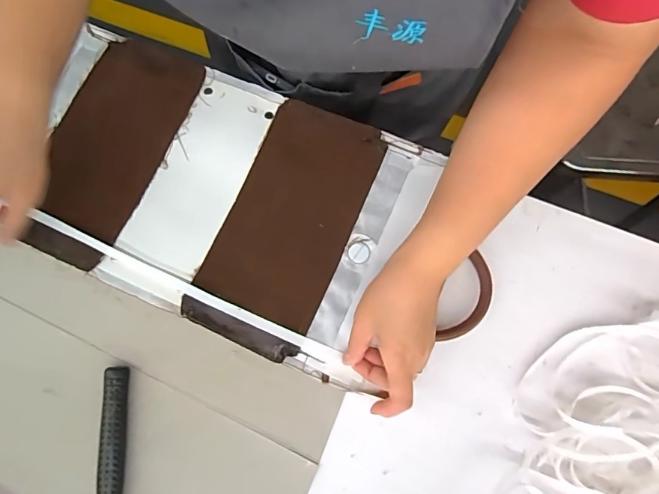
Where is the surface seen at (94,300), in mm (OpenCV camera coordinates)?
(-228, 52, 407)

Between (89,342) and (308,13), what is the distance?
345 mm

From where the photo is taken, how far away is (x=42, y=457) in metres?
0.354

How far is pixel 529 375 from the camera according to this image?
0.407 m

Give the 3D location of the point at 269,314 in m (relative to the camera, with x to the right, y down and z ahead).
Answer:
(-0.057, 0.064, 0.404)

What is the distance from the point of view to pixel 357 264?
41.6cm

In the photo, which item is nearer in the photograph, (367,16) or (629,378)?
(367,16)

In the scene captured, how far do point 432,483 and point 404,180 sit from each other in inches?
10.75

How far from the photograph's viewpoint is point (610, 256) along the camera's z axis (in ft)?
1.457

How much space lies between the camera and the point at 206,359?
0.392 meters

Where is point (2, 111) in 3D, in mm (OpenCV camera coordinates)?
(-253, -105, 319)

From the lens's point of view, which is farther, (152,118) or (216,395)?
(152,118)

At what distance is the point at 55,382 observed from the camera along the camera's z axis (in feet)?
1.249

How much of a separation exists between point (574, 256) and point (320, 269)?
250 mm

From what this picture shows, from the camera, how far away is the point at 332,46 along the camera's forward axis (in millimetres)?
260

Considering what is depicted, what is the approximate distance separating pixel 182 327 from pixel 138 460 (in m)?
0.116

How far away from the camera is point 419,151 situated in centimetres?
43.5

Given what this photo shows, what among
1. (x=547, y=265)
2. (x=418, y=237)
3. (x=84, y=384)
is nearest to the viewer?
(x=418, y=237)

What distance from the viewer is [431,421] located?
394 millimetres

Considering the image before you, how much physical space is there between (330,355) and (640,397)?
26.0cm

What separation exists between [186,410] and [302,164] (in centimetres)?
25.9

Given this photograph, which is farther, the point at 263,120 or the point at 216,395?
the point at 263,120

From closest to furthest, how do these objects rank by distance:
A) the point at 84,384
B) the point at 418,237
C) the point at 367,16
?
the point at 367,16
the point at 418,237
the point at 84,384
